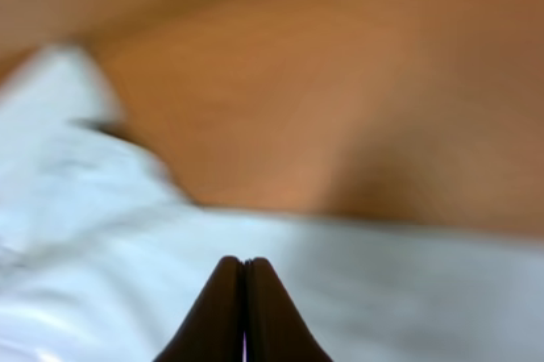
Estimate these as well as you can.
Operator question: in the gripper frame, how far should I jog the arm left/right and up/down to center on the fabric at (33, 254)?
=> 15.0 cm left; 14.0 cm down.
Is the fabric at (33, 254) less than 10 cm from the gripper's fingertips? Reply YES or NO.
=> NO.
